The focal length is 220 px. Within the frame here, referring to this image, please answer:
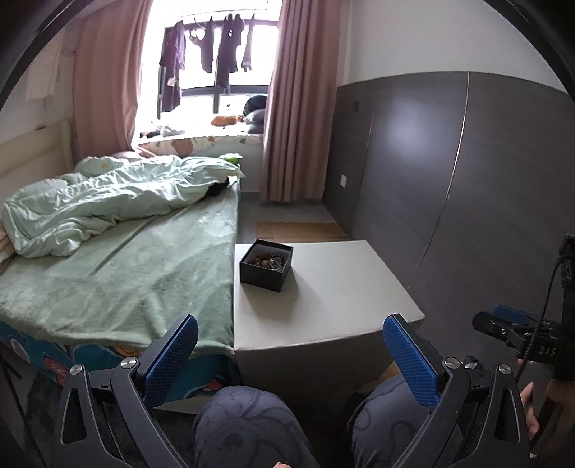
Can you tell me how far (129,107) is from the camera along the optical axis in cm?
121.2

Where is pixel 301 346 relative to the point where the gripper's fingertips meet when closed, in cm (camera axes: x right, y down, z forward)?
(2.3, 14.5, 25.5)

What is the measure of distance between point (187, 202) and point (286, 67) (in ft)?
4.554

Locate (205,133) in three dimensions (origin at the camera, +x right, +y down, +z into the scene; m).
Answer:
(-0.783, -1.094, 1.763)

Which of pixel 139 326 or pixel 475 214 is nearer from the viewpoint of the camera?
pixel 139 326

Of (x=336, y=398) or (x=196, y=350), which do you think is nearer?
(x=196, y=350)

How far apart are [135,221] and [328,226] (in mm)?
1398

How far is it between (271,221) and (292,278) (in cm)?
124.1

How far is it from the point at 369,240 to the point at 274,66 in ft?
5.040

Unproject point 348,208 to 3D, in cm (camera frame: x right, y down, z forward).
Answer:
(44.7, -31.4, 161.6)

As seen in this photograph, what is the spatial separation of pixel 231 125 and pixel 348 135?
1.359 metres

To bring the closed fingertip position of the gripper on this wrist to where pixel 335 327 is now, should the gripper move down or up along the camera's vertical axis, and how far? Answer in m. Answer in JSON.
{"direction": "down", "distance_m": 0.121}

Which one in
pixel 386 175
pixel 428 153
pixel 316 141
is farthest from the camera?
pixel 316 141

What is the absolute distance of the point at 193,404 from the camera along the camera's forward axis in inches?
16.54

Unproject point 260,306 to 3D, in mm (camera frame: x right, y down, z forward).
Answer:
(-61, 120, 460)

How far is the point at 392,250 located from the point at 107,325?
1.217 m

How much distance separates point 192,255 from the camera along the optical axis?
0.580m

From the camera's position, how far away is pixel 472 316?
1.837ft

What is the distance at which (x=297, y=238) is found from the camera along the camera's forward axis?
1563 millimetres

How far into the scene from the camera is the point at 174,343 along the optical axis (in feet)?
0.274

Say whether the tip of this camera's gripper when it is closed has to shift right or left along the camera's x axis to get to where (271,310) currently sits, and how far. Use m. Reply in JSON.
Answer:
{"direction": "left", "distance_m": 0.036}

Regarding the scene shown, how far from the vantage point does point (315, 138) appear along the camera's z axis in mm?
1718

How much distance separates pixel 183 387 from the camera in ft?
1.208

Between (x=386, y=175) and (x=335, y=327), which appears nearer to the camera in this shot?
(x=335, y=327)

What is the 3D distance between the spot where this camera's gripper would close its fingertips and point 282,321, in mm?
319

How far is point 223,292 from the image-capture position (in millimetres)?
484

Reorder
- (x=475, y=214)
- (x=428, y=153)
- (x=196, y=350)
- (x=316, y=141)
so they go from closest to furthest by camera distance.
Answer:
(x=196, y=350), (x=475, y=214), (x=428, y=153), (x=316, y=141)
